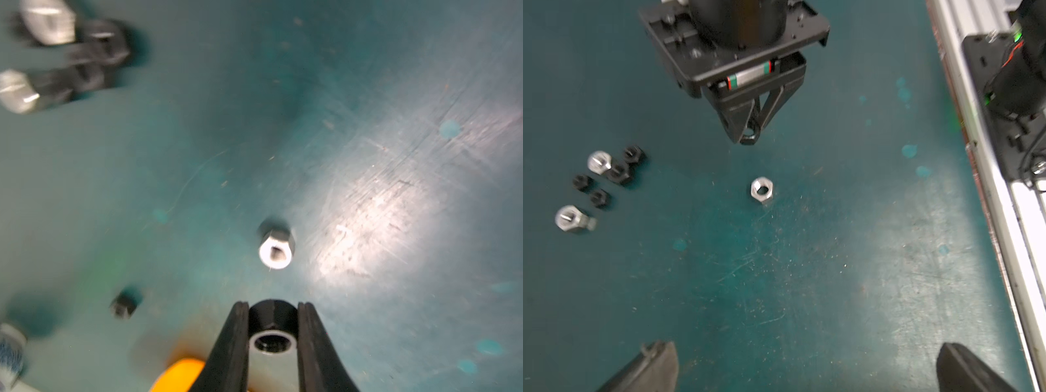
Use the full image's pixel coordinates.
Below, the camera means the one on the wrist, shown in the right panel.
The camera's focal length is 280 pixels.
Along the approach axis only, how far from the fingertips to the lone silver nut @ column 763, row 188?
22.3 cm
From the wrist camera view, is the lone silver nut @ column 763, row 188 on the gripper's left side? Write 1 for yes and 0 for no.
1
